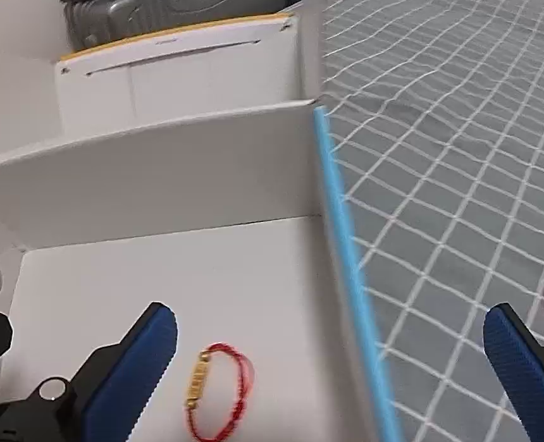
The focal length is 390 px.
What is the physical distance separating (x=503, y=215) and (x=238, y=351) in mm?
276

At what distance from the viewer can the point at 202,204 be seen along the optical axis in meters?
0.33

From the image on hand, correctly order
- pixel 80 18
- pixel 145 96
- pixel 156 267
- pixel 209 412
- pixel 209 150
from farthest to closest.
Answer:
pixel 80 18 > pixel 145 96 > pixel 156 267 > pixel 209 150 > pixel 209 412

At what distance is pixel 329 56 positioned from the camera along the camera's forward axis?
0.57m

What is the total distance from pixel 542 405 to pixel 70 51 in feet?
3.15

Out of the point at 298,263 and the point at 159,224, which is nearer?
the point at 298,263

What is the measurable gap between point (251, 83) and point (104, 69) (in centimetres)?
20.4

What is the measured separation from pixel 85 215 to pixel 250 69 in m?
0.27

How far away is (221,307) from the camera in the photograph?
30.3 centimetres

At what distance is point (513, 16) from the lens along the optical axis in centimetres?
65.1

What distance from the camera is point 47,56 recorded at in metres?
0.71

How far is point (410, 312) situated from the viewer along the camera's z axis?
11.08 inches

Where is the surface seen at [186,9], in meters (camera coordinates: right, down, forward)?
(-0.170, -0.383, 0.634)

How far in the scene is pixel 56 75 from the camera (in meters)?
0.46

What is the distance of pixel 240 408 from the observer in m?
0.25

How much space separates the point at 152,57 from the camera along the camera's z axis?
0.46 meters

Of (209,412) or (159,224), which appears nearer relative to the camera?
(209,412)

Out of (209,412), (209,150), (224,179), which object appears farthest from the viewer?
(224,179)

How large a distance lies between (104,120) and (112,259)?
0.755 ft

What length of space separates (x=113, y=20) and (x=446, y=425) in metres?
0.69

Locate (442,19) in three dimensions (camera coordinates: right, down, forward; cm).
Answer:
(33.9, -41.8, 67.0)

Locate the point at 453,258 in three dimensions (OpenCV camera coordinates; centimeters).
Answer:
(15.5, 3.4, 30.8)

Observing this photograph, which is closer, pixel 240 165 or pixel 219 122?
pixel 219 122
